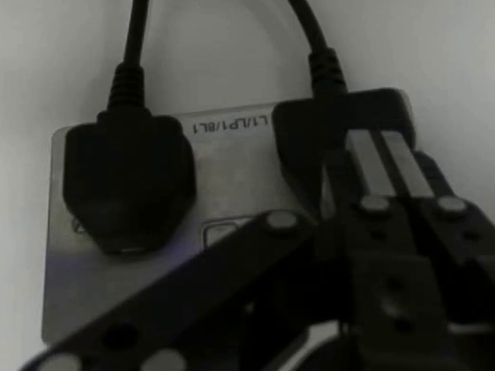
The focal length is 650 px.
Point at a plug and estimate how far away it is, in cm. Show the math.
Position in the image: (130, 161)
Opposite edges: (68, 207), (181, 126)
Span in pixels = sqrt((181 - 68)^2 + (207 - 126)^2) = 139 px
Physical span: about 4.9 cm
Distance = focal length * physical span / span in pixels = 650 * 4.9 / 139 = 22.9 cm
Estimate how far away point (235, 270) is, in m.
0.106
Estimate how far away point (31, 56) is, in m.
0.289
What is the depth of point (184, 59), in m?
0.283
